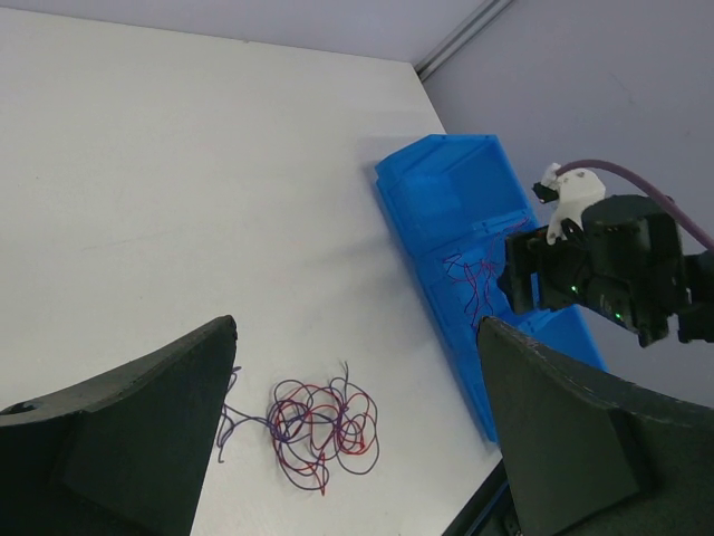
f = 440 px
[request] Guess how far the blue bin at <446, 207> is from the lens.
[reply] It's about 0.778 m away.
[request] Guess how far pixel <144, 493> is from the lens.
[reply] It's about 0.086 m away.
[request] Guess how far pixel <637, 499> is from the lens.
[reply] It's about 0.065 m away.
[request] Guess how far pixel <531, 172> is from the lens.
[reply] It's about 0.842 m away.
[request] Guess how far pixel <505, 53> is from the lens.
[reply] It's about 0.814 m away.
